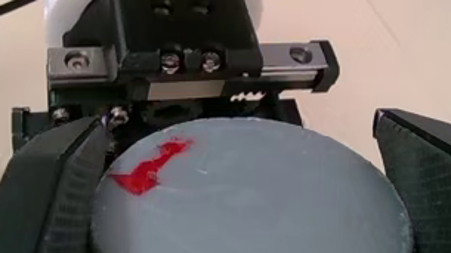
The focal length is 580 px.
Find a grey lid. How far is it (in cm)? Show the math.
Position in the image: (244, 238)
Edge pixels: (95, 247), (410, 247)
Apparent size = 410 - 95 = 315 px
Actual size ≈ 4.3 cm
Distance from the camera = focal length × actual size / apparent size = 580 × 4.3 / 315 = 7.9 cm
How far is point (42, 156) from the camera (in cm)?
7.9
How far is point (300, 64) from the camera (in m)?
0.165
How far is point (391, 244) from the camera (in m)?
0.079
